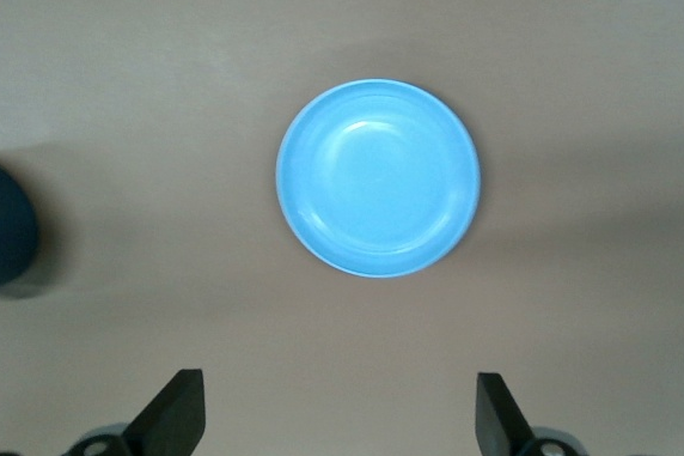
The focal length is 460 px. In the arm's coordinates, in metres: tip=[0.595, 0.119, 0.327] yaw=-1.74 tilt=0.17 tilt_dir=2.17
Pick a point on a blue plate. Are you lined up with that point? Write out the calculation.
Blue plate: at (378, 181)
Going straight down, the gripper lands at: (399, 199)
Gap right in the image ≈ -0.020 m
Gap up in the image ≈ 0.019 m
Image right, in the arm's axes = (cos(yaw), sin(yaw)) = (cos(-1.74), sin(-1.74)) = (-0.168, -0.986)
Image up, in the arm's axes = (-sin(yaw), cos(yaw)) = (0.986, -0.168)
Move = gap right × image right + gap up × image up = -0.020 × (-0.168, -0.986) + 0.019 × (0.986, -0.168) = (0.022, 0.017) m
New position = tip + move = (0.595, 0.119) + (0.022, 0.017) = (0.617, 0.136) m
Distance to move = √(0.022² + 0.017²) = 0.028 m
Lined up (within 0.02 m)? 0.028 ≥ 0.02, so no
